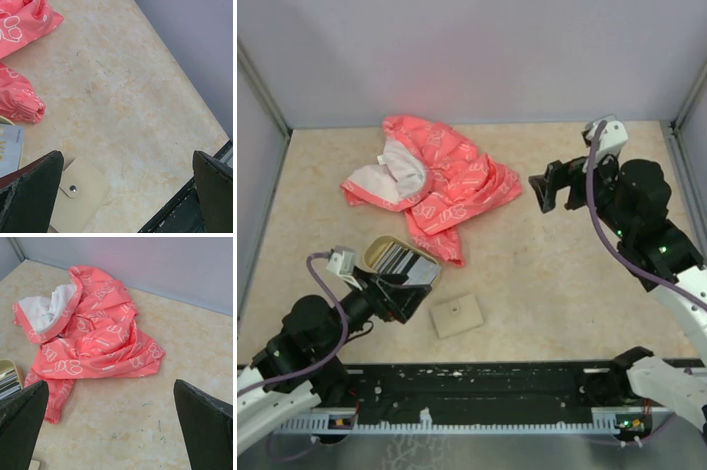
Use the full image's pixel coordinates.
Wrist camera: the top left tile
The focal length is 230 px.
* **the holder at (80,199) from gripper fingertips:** 19.7 centimeters
